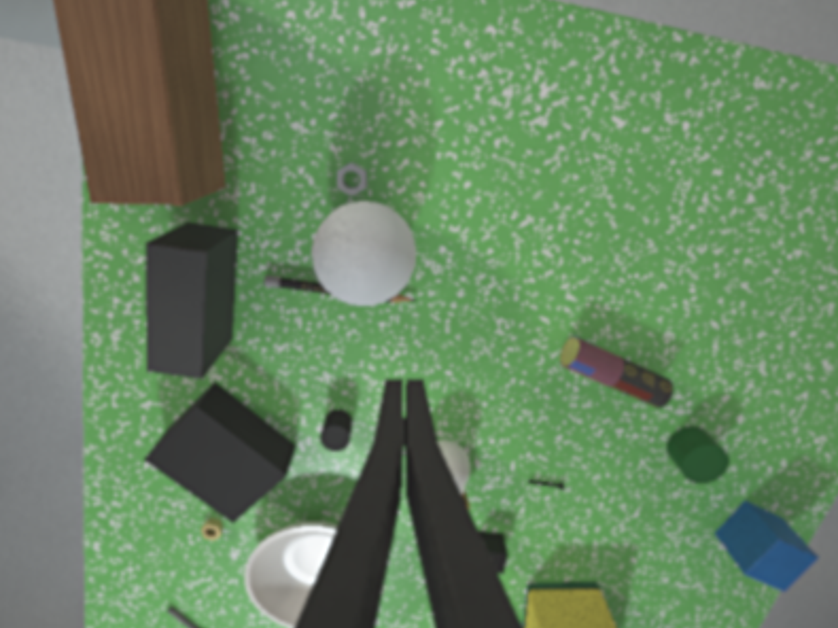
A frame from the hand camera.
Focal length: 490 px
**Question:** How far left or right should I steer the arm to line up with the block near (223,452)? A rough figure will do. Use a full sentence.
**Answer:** The side-to-side move that centers the gripper on the block near (223,452) is 11 cm to the left.

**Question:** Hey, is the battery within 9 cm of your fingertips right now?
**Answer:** No

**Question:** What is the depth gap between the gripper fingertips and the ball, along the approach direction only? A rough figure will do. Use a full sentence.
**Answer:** The fingertips would draw level with the ball after a forward move of 11 cm.

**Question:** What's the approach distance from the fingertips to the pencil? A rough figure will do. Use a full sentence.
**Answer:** Along the gripper's pointing direction, the pencil lies ahead of the fingertips by 16 cm.

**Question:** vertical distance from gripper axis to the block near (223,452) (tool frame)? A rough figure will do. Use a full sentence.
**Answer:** The vertical component of the block near (223,452)'s offset from the gripper axis, in the wrist image, is 13 cm down.

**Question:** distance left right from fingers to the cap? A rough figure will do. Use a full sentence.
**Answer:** Centering the tool tip on the cap calls for a sideways translation of 4 cm to the left.

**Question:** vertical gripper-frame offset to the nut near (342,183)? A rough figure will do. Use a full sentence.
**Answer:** In end-effector coordinates, the vertical delta from the gripper's pointing axis to the nut near (342,183) is 4 cm up.

